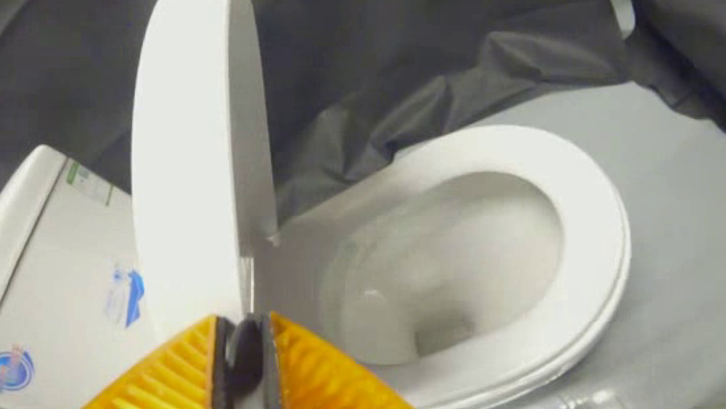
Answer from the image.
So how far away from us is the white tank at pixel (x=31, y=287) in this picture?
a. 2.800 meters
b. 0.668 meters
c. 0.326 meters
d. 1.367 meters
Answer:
c
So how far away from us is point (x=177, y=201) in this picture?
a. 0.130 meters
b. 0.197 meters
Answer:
a
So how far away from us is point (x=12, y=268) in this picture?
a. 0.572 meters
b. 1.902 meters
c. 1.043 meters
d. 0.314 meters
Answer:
d
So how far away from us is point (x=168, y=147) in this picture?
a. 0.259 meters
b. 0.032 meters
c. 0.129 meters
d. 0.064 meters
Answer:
c
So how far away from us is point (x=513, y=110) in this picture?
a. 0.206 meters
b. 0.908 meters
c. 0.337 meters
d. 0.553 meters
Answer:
b
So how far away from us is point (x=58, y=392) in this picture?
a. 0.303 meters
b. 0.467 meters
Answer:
a
